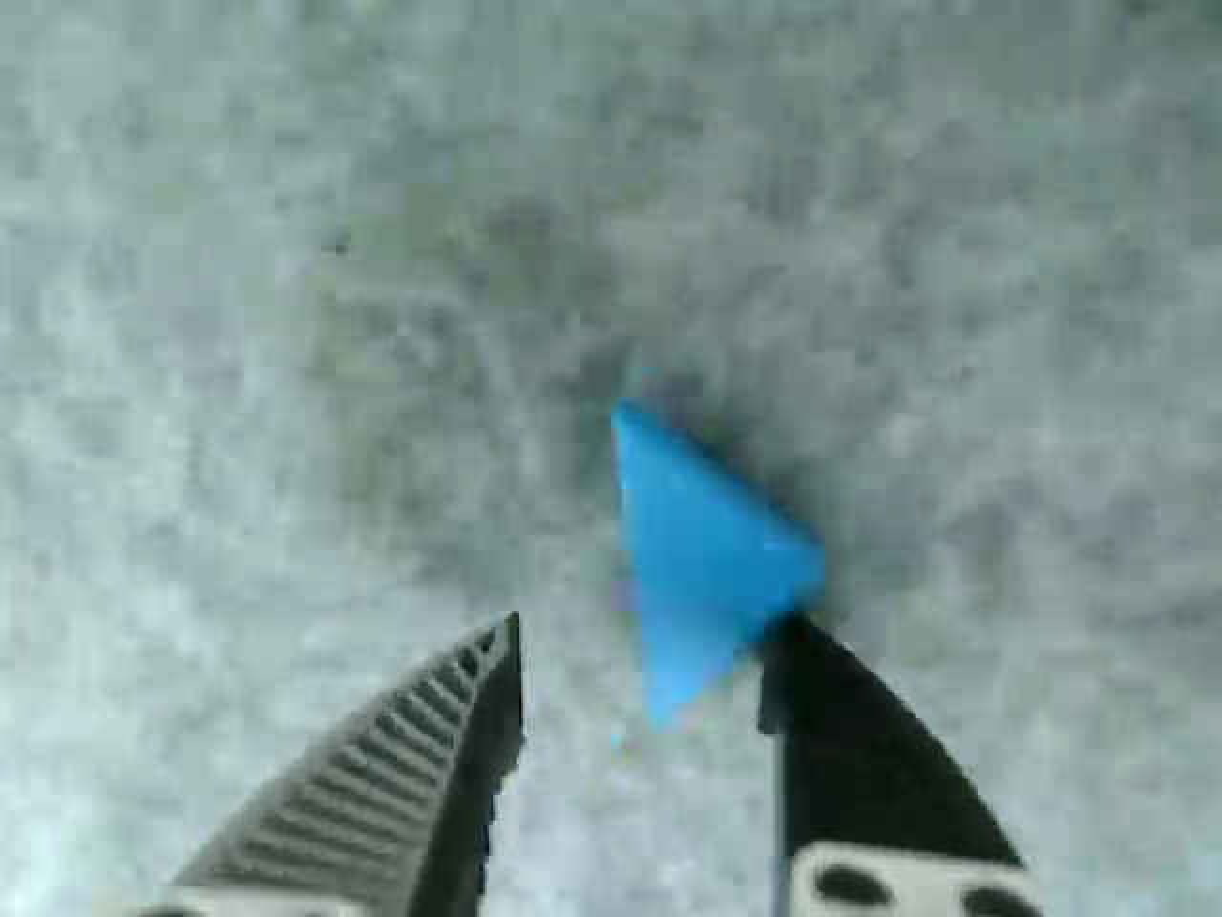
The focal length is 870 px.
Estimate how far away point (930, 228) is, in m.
0.092
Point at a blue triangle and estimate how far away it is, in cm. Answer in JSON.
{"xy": [705, 558], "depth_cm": 10.8}
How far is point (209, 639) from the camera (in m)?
0.131
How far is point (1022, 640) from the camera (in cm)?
10.5
